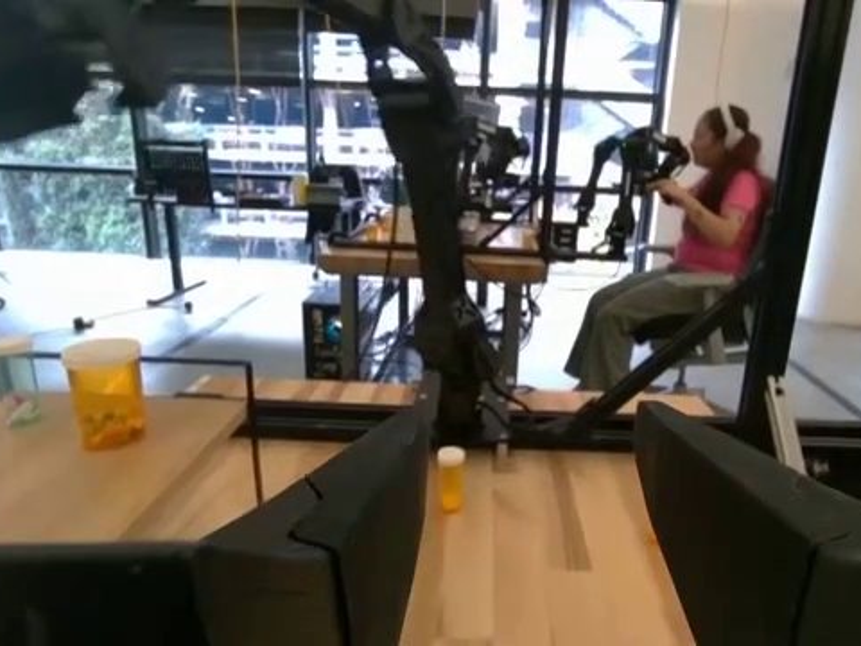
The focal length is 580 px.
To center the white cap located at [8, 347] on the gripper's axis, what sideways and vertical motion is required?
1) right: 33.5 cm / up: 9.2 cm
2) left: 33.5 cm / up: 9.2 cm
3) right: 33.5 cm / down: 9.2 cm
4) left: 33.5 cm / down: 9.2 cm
4) left: 33.5 cm / down: 9.2 cm
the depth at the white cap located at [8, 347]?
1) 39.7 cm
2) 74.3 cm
1) 39.7 cm
